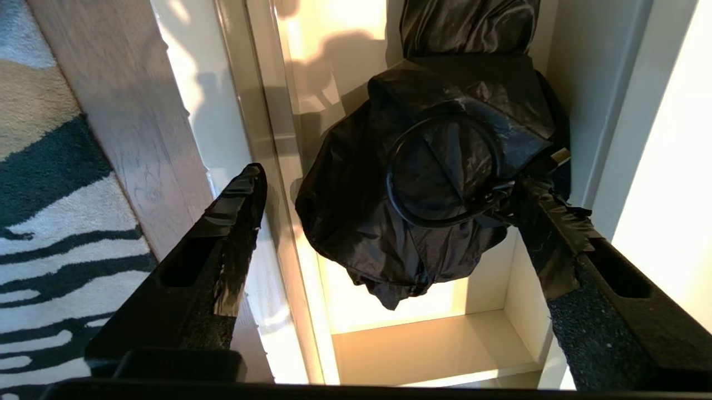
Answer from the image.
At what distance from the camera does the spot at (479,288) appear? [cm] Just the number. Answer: 35.9
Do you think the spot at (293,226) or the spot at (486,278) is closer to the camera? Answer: spot at (293,226)
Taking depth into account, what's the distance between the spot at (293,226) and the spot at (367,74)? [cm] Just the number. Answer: 11.3
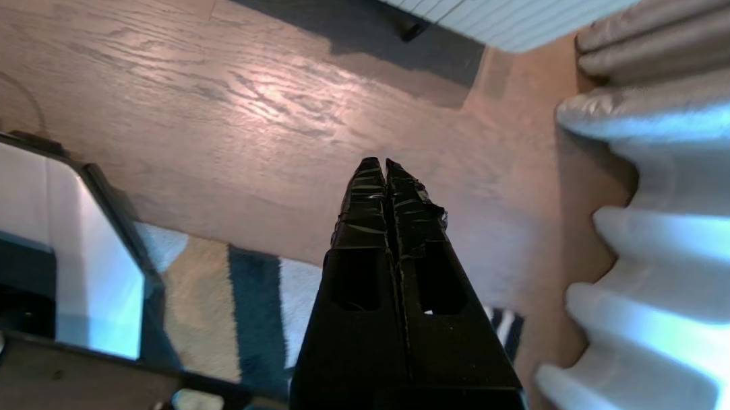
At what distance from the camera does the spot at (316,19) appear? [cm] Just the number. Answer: 74.1
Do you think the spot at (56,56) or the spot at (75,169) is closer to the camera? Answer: spot at (75,169)
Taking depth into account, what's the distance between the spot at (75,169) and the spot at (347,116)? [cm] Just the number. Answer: 43.8
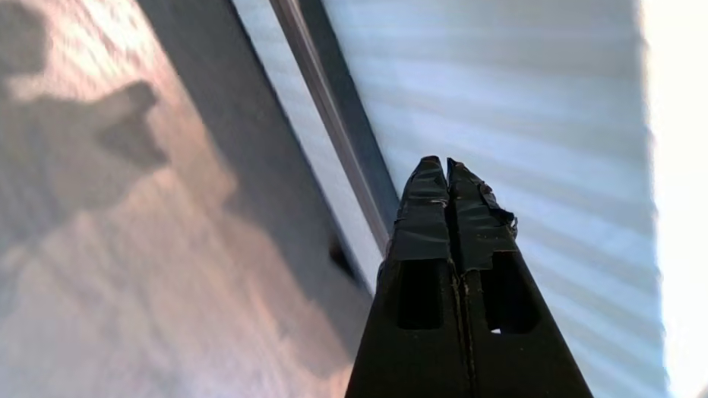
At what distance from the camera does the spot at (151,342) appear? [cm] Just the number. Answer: 49.0
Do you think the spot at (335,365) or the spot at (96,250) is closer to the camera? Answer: spot at (96,250)
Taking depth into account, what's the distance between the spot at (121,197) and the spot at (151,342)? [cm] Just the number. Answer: 14.9
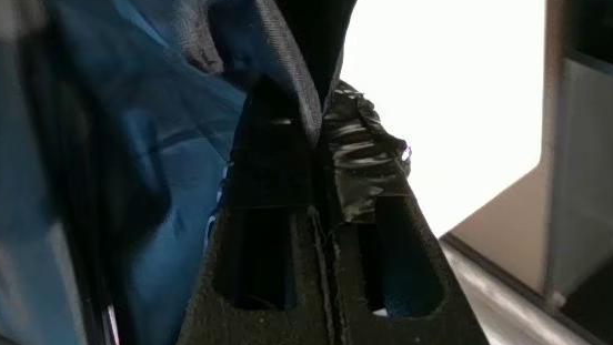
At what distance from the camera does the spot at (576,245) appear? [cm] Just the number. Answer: 68.7
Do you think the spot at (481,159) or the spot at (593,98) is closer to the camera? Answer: spot at (481,159)
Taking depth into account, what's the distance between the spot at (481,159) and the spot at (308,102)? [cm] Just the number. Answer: 38.9
